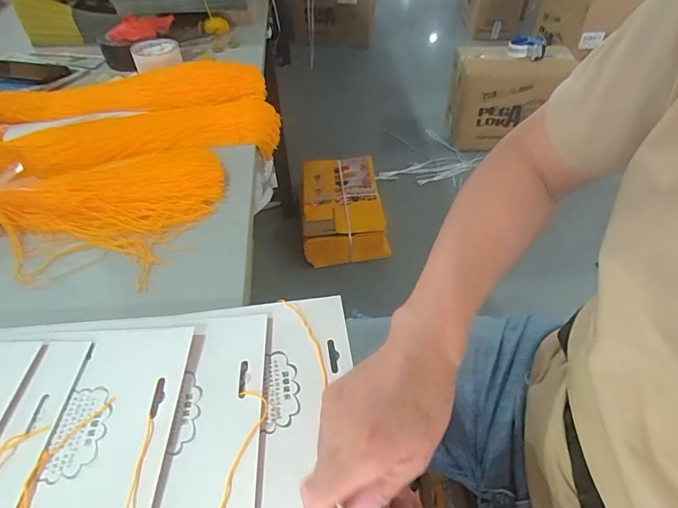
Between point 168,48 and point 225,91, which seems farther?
point 168,48

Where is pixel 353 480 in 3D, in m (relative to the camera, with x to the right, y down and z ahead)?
(0.008, 0.126, 0.240)

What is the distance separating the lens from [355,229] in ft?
4.457

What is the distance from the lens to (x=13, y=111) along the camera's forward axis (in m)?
0.690

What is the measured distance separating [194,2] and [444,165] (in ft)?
3.665

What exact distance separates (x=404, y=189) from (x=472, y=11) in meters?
1.262

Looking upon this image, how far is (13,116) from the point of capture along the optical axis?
693 millimetres

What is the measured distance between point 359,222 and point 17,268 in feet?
3.221

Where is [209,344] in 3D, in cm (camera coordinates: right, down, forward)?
(-10.5, 7.4, 35.9)

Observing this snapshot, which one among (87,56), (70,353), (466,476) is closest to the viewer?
(70,353)

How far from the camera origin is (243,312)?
0.381 metres

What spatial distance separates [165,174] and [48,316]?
219 mm

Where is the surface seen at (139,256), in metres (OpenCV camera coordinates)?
(-0.229, 0.003, 0.510)

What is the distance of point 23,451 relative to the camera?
300 mm

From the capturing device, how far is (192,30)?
35.98 inches

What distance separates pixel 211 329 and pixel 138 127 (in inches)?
17.25

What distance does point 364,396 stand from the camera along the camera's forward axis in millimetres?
266

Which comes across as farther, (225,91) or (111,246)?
(225,91)

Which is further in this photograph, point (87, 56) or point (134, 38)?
point (87, 56)

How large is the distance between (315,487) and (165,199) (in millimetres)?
426

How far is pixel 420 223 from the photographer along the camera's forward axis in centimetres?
148.4

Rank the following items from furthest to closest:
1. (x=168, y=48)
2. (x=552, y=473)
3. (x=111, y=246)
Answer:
(x=168, y=48), (x=111, y=246), (x=552, y=473)

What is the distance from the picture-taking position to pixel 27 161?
23.71 inches
